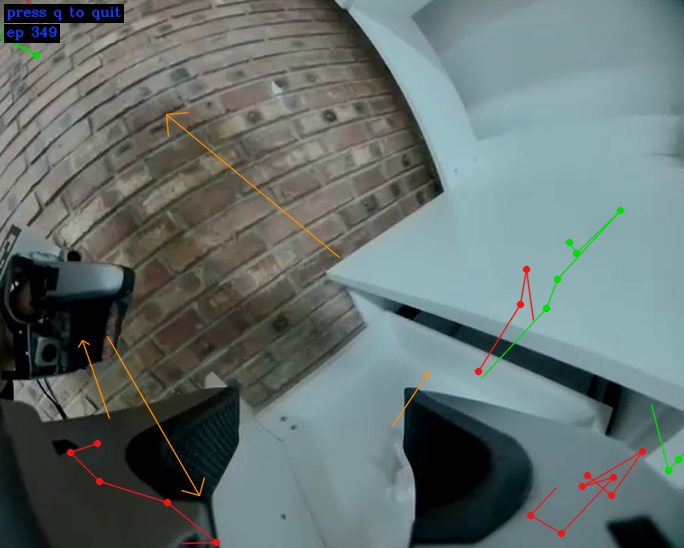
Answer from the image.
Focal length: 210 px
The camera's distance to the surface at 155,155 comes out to 0.269 m.
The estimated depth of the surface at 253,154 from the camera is 0.365 m.
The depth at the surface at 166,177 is 0.287 m.
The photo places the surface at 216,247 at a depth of 0.352 m.
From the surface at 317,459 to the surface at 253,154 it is 0.556 m.
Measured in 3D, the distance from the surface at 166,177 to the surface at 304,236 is 0.299 m.
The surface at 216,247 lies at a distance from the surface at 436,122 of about 0.557 m.
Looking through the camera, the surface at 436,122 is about 0.420 m away.
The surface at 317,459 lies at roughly 0.247 m from the camera.
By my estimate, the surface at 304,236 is 0.441 m from the camera.
